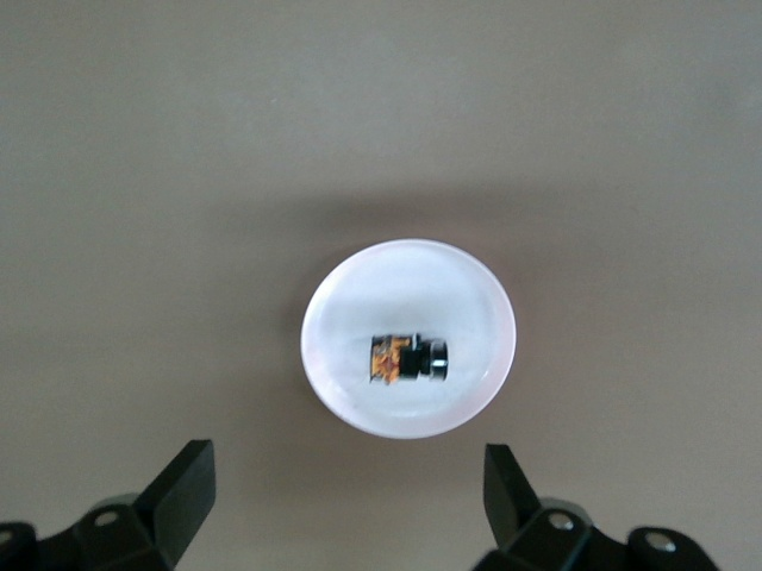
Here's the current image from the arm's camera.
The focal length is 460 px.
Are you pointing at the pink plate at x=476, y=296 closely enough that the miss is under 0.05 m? no
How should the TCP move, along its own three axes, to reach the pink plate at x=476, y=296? 0.094 m right; 0.023 m up; 0.243 m forward
